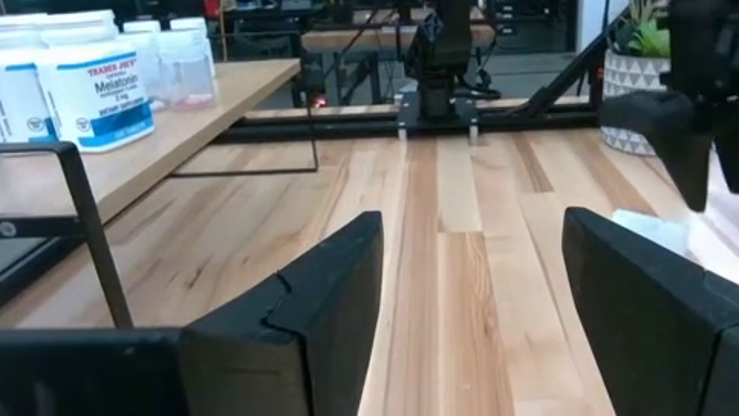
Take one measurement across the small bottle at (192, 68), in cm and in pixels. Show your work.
True size ≈ 3.6 cm
Edges: (162, 73), (209, 66)
Apparent size = √((209 - 162)² + (73 - 66)²) = 48 px
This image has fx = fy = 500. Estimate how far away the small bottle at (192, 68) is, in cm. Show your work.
Distance from the camera = focal length × true size / apparent size = 500 × 3.6 / 48 = 37.5 cm
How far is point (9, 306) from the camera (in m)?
0.407
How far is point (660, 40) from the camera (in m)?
0.606
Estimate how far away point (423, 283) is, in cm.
40.9
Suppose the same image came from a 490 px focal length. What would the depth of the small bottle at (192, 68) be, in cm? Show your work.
Distance from the camera = focal length × true size / apparent size = 490 × 3.6 / 48 = 36.8 cm
